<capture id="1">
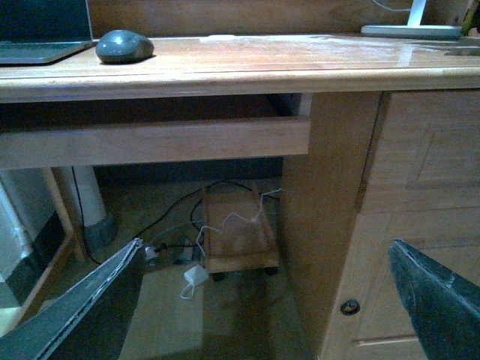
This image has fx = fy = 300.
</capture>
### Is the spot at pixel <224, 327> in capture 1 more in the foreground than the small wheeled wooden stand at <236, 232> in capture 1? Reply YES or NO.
YES.

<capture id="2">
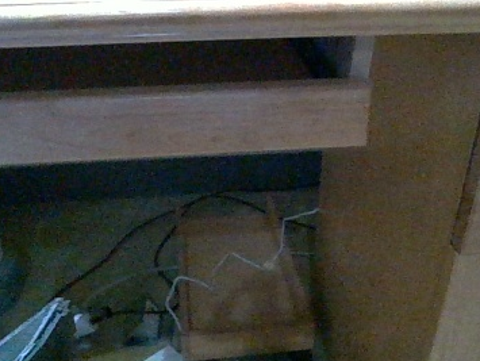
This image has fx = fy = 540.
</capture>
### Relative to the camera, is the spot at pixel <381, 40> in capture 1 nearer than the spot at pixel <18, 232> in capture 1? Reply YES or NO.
YES.

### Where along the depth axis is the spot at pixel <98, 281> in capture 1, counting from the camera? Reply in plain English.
Somewhere near 0.076m.

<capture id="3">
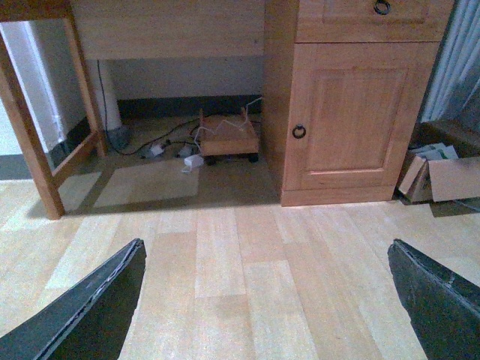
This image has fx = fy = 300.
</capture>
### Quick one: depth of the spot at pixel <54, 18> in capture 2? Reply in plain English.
0.334m.

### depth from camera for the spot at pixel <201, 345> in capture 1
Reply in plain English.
Around 0.856m.

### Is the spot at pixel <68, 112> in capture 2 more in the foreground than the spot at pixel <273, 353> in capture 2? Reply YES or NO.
YES.

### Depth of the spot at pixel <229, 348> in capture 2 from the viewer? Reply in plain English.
The depth is 1.030m.

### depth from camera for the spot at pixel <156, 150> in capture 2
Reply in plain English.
Estimated at 0.373m.

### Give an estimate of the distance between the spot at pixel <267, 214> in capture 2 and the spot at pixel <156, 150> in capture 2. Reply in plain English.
The distance is about 1.039m.

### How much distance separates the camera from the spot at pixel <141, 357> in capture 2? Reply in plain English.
Somewhere near 1.091m.

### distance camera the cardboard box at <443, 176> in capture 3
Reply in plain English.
It's 0.940m away.

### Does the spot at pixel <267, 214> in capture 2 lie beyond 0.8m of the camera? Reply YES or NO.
YES.

